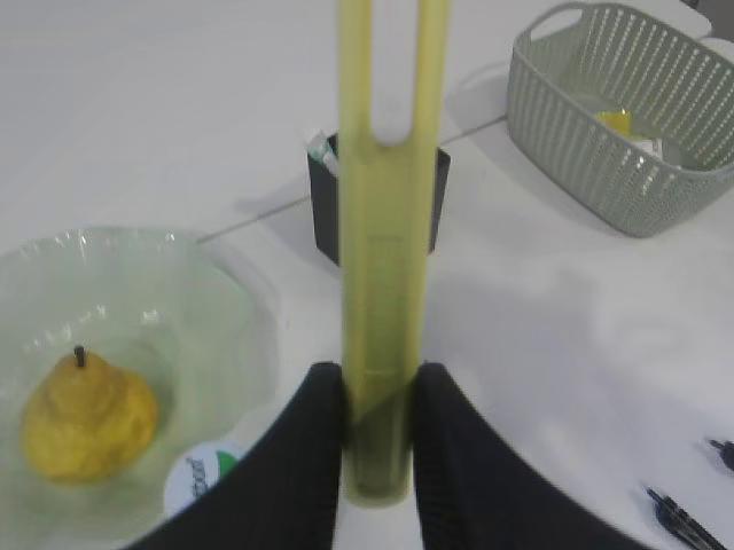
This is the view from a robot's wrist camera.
How much distance separates the camera from the spot at pixel (x=689, y=67) in millimetres? Tell me briefly.
510 millimeters.
If I'm looking through this camera, how far away is the spot at pixel (x=1, y=258) in millimetres? Tell me briefly.
Approximately 390 millimeters.
Estimate how far the spot at pixel (x=685, y=158) lies from the spot at pixel (x=328, y=338) in the physical scene. Answer in millimetres. Tell me briefly.
The distance is about 384 millimeters.
Is the distance from the camera to the spot at pixel (x=92, y=370) smaller than the distance from the camera to the spot at pixel (x=195, y=466)?
No.
Can you tell how far the spot at pixel (x=685, y=158) is from the camera in millimetres? Tell me briefly.
Depth: 540 millimeters.
distance from camera to the spot at pixel (x=631, y=376) in millimetres? Tell me briefly.
Maybe 409 millimeters.
What is the depth value of the spot at pixel (x=328, y=338) in millimetres? Tell me briefly.
That's 424 millimeters.
